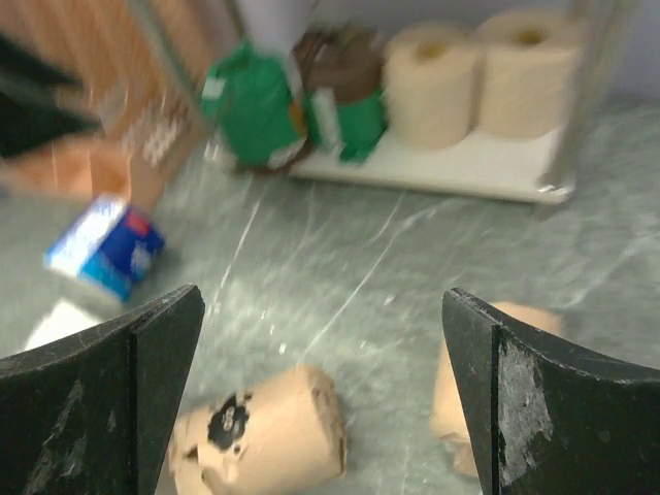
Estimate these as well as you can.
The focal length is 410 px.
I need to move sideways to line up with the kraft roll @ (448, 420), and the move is 10 cm right.
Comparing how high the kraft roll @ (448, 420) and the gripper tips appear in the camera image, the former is lower.
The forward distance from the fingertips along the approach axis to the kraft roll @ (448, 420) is 2 cm.
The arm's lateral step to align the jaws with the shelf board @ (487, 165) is 19 cm right.
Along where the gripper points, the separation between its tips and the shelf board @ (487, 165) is 32 cm.
